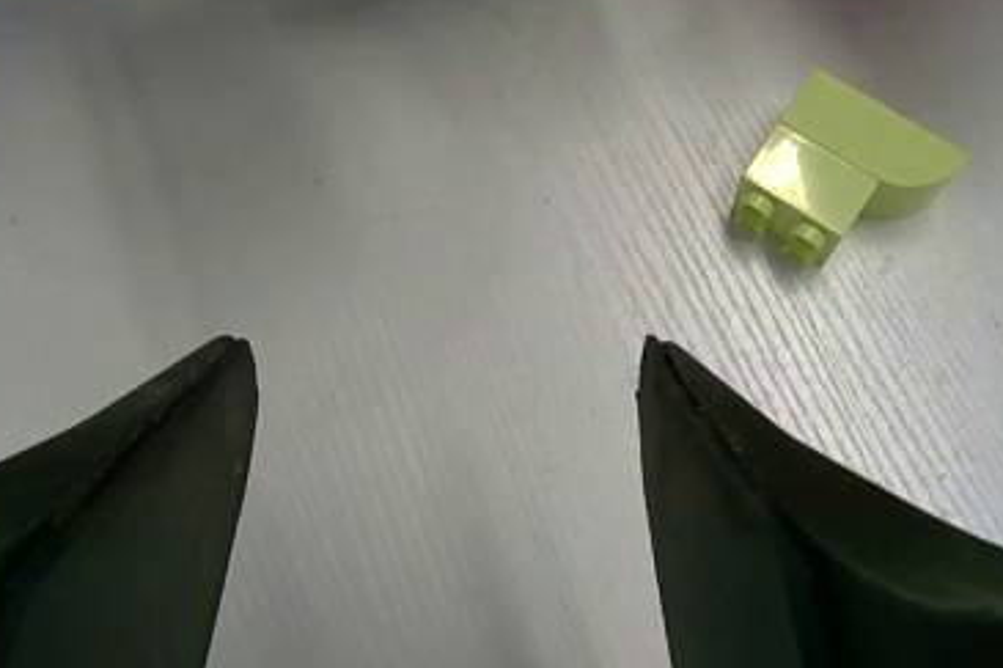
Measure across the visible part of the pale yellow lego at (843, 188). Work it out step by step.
Physical size ≈ 4.7 cm
Edges: (801, 262), (888, 109)
Size in the image = sqrt((888 - 801)^2 + (262 - 109)^2) = 176 px
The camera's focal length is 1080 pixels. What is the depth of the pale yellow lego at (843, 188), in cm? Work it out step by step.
Distance = focal length * physical size / size in the image = 1080 * 4.7 / 176 = 28.8 cm
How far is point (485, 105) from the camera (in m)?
0.339
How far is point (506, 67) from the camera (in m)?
0.342
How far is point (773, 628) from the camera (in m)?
0.082
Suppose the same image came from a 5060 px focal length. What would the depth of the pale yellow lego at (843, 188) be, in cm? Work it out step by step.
Distance = focal length * physical size / size in the image = 5060 * 4.7 / 176 = 135.1 cm
